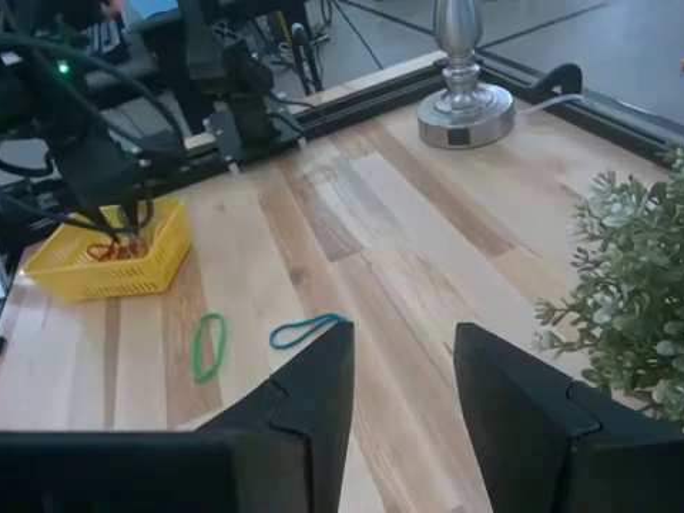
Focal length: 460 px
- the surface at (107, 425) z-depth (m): 0.388
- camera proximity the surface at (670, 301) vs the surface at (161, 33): surface at (670, 301)
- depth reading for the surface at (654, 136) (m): 0.487
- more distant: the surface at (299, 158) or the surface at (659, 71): surface at (659, 71)
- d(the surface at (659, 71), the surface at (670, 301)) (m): 2.859
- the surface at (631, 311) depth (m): 0.180
